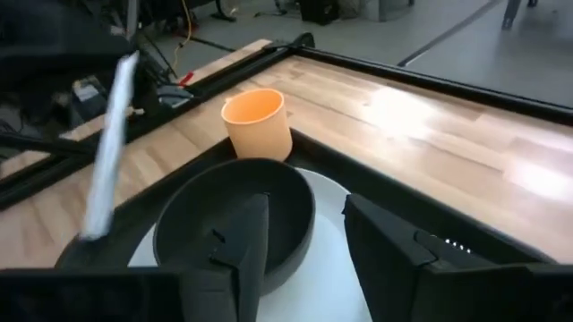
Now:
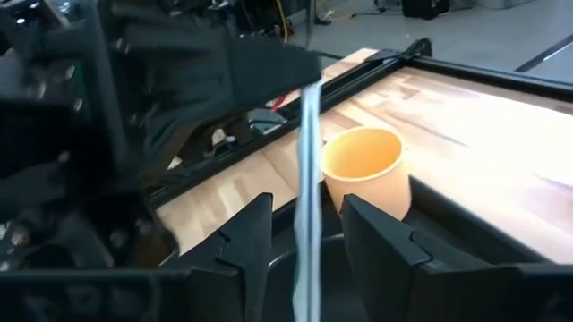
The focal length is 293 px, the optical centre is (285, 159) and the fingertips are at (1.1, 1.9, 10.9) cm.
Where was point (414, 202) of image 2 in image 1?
[295, 147]
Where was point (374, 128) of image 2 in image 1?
[263, 90]
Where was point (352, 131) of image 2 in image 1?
[247, 93]
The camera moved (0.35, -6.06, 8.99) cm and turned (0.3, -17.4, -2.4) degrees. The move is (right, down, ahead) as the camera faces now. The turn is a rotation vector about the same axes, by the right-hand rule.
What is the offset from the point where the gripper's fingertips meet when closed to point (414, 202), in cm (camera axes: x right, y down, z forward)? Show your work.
Same point in image 1: (295, 147)
Lens distortion: small
Corrected for the turn = (295, 147) rotated by (-0.3, 17.4, 2.4) degrees = (388, 150)
Disparity in y = 150 − 202 = -52 px
Pixels from centre = 150 − 159 = -9 px
Depth = (focal length × move down − pixels from centre × move ahead) / disparity = (293 × (-6.06) − (-9) × 8.99) / (-52) = (-1775.58 − (-80.91)) / (-52) = -1694.67 / (-52) = 32.6 cm
Right of the camera = (x − centre x) × depth / focal length = (414 − 285) × 32.6 / 293 = 14.4 cm
Down from the camera = (y − centre y) × depth / focal length = (202 − 159) × 32.6 / 293 = 4.8 cm
From the fingertips = (right, down, depth) − fingertips = (14.4, 4.8, 32.6) − (1.1, 1.9, 10.9) = (13.3, 2.9, 21.7) cm
Between the fingers? no
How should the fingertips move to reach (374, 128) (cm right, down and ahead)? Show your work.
Same point in image 1: (263, 90)
Lens distortion: small
Corrected for the turn = (263, 90) rotated by (-0.3, 17.4, 2.4) degrees = (356, 91)
Disparity in y = 91 − 128 = -37 px
Pixels from centre = 91 − 159 = -68 px
Depth = (focal length × move down − pixels from centre × move ahead) / disparity = (293 × (-6.06) − (-68) × 8.99) / (-37) = (-1775.58 − (-611.32)) / (-37) = -1164.26 / (-37) = 31.5 cm
Right of the camera = (x − centre x) × depth / focal length = (374 − 285) × 31.5 / 293 = 9.6 cm
Down from the camera = (y − centre y) × depth / focal length = (128 − 159) × 31.5 / 293 = -3.3 cm
From the fingertips = (right, down, depth) − fingertips = (9.6, -3.3, 31.5) − (1.1, 1.9, 10.9) = (8.5, -5.2, 20.6) cm
Between the fingers? no
